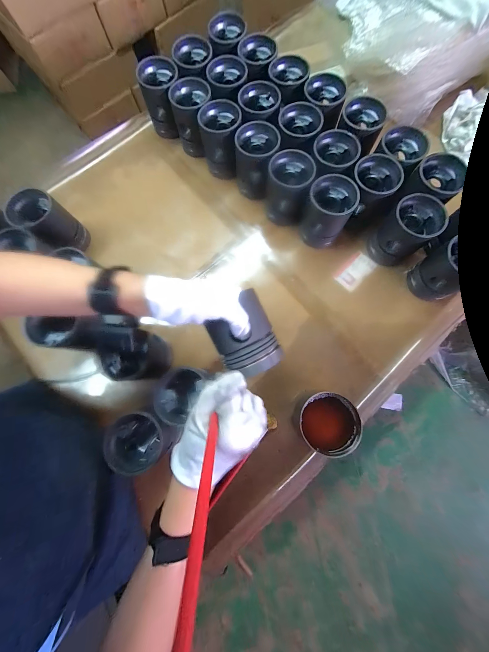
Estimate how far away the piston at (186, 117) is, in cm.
54.2
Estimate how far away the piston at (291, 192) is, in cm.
49.0
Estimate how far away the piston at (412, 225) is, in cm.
46.0
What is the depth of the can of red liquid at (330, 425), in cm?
39.9
